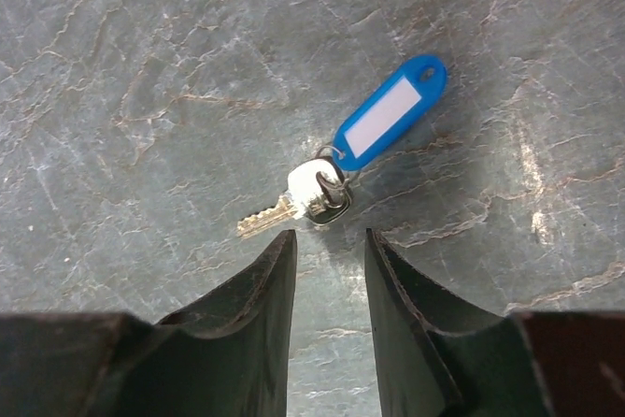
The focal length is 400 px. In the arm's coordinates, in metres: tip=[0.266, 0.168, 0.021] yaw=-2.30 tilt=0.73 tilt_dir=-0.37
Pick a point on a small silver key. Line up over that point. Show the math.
Small silver key: at (316, 197)
Spot straight below the gripper: (338, 232)
Offset right in the picture ≈ -0.008 m
Offset up in the picture ≈ 0.014 m
Picture right, in the arm's axes = (cos(yaw), sin(yaw)) = (cos(-2.30), sin(-2.30)) = (-0.666, -0.746)
Picture up, in the arm's axes = (-sin(yaw), cos(yaw)) = (0.746, -0.666)
Move = offset right · picture right + offset up · picture up = -0.008 · (-0.666, -0.746) + 0.014 · (0.746, -0.666) = (0.016, -0.003) m
New position = tip + move = (0.266, 0.168) + (0.016, -0.003) = (0.282, 0.165) m
Distance to move = √(0.016² + (-0.003)²) = 0.016 m
Lined up before moving (within 0.02 m)? 0.016 < 0.02, so yes
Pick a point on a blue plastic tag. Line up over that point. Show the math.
Blue plastic tag: at (399, 103)
Spot straight below the gripper: (338, 232)
Offset right in the picture ≈ 0.024 m
Offset up in the picture ≈ 0.050 m
Picture right, in the arm's axes = (cos(yaw), sin(yaw)) = (cos(-2.30), sin(-2.30)) = (-0.666, -0.746)
Picture up, in the arm's axes = (-sin(yaw), cos(yaw)) = (0.746, -0.666)
Move = offset right · picture right + offset up · picture up = 0.024 · (-0.666, -0.746) + 0.050 · (0.746, -0.666) = (0.021, -0.051) m
New position = tip + move = (0.266, 0.168) + (0.021, -0.051) = (0.287, 0.117) m
Distance to move = √(0.021² + (-0.051)²) = 0.055 m
Lined up before moving (within 0.02 m)? 0.055 ≥ 0.02, so no
